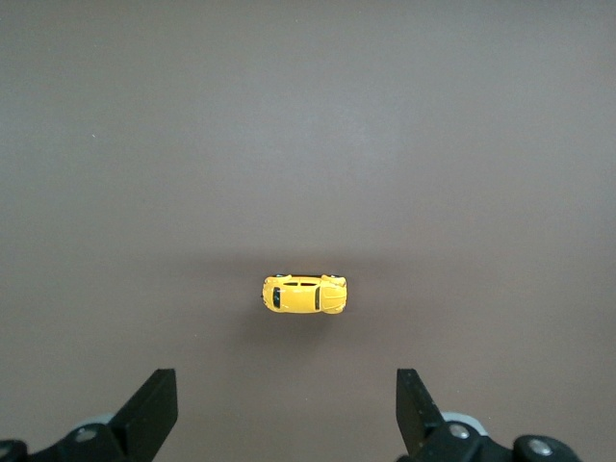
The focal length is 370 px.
Estimate depth: point (x=224, y=196).
[A] 797mm
[B] 473mm
B
Estimate depth: point (x=470, y=200).
[A] 321mm
[B] 471mm
[C] 148mm
[D] 218mm
B
Estimate depth: point (x=266, y=280).
[A] 290mm
[B] 473mm
B
Estimate depth: point (x=96, y=18).
[A] 803mm
[B] 446mm
B
Estimate depth: point (x=468, y=408).
[A] 504mm
[B] 231mm
A
Estimate depth: point (x=16, y=57).
[A] 141mm
[B] 811mm
[C] 252mm
[D] 452mm
D
depth from camera for point (x=94, y=189)
[A] 303mm
[B] 125mm
[C] 194mm
[D] 472mm
D
